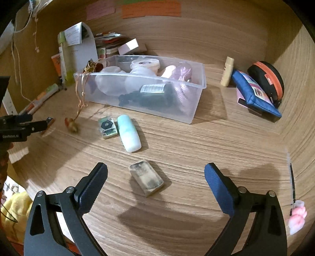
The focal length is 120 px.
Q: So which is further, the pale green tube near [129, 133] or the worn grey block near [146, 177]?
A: the pale green tube
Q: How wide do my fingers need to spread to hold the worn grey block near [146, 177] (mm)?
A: around 24 mm
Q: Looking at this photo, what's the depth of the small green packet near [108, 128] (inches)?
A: around 6.9 in
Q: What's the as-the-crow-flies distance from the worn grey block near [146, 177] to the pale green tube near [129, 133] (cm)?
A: around 6.8 cm
